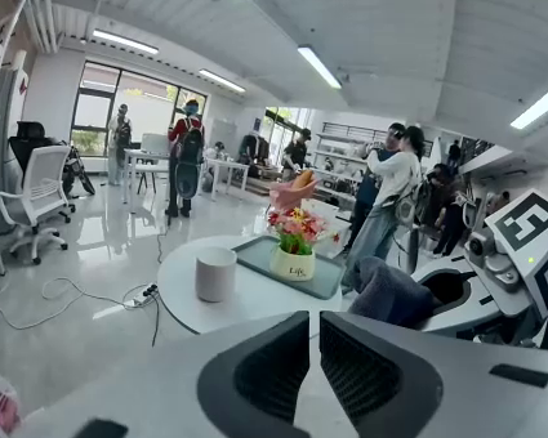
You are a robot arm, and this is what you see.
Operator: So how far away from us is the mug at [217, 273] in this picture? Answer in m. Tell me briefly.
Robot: Maybe 0.38m.
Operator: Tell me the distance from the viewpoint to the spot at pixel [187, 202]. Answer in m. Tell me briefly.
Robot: Approximately 2.57m.
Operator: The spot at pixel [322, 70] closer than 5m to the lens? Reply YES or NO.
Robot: YES
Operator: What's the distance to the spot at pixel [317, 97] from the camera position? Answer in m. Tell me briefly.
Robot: Maybe 3.79m.
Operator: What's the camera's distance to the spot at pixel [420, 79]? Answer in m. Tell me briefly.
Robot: The spot at pixel [420, 79] sits about 1.90m away.
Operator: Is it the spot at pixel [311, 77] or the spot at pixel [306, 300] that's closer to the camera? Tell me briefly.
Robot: The spot at pixel [306, 300] is the nearer one.
